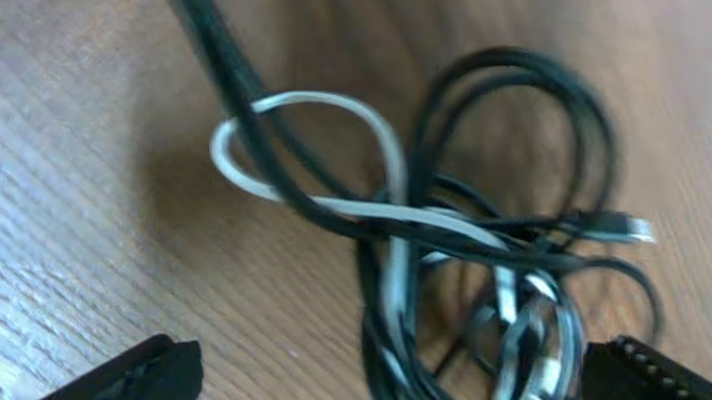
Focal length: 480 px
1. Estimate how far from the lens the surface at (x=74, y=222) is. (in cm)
14 cm.
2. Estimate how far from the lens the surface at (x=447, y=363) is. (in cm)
20 cm.
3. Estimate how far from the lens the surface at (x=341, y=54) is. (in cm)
16 cm.
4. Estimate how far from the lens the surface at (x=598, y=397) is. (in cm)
9 cm.
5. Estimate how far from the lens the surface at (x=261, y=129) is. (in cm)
14 cm.
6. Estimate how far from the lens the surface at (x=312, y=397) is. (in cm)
18 cm.
